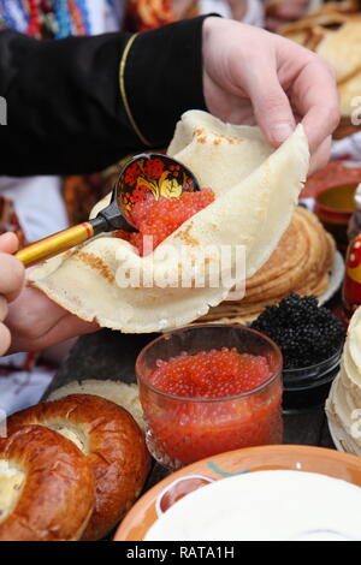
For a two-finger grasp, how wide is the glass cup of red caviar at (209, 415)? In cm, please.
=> 9.1 cm
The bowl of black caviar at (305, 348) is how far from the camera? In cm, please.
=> 62.0 cm
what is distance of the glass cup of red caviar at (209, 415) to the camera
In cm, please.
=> 53.8 cm
